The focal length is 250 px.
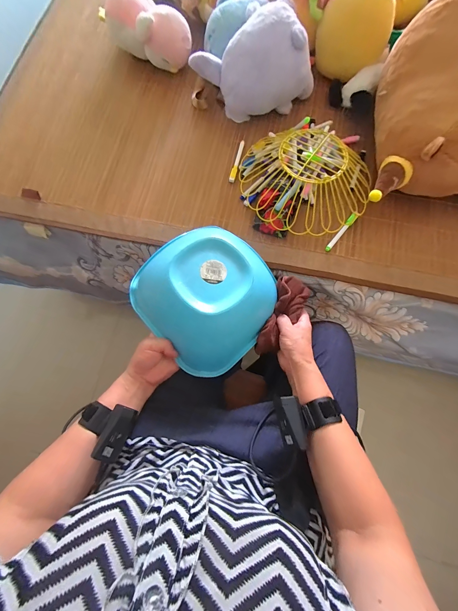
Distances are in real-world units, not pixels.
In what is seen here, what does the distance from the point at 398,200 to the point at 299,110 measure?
13.07 inches

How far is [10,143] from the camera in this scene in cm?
61.5

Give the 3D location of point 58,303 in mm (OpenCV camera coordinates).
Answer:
(-942, -10, 1382)

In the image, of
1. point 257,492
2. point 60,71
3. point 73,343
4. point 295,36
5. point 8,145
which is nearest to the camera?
point 257,492

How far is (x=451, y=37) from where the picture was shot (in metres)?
0.429

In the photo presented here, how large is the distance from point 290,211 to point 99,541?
0.539m

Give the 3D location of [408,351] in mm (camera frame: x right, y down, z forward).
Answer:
(438, 111, 611)

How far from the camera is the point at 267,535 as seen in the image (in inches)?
7.59

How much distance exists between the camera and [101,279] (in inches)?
25.83

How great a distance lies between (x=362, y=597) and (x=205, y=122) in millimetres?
833

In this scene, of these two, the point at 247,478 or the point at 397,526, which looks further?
the point at 247,478

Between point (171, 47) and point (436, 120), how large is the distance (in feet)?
1.996

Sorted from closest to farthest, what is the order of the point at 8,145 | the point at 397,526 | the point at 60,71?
the point at 397,526, the point at 8,145, the point at 60,71

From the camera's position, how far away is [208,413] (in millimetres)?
437

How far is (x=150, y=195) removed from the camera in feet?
1.883

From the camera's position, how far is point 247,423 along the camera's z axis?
41.5 centimetres

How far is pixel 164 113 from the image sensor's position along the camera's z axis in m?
0.642

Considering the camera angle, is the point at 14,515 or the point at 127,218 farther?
the point at 127,218

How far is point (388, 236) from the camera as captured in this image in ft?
1.801

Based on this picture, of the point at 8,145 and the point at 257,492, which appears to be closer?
the point at 257,492

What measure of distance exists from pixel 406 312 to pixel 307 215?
0.992 feet

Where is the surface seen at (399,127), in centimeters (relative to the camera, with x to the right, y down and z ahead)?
(31.5, -32.8, 46.2)

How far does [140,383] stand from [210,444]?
0.479 ft
